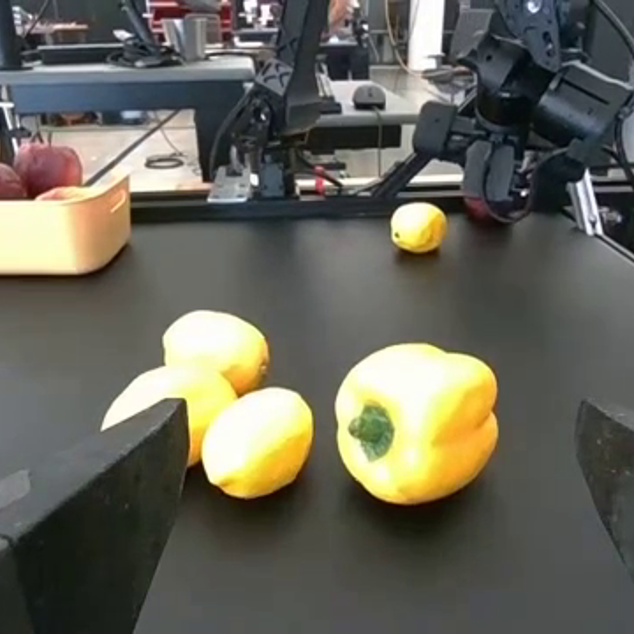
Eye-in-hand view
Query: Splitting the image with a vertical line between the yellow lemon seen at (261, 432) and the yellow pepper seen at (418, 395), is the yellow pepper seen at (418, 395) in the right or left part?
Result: Right
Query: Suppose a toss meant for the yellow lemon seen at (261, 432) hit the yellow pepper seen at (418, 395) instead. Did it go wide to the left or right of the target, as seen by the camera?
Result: Right
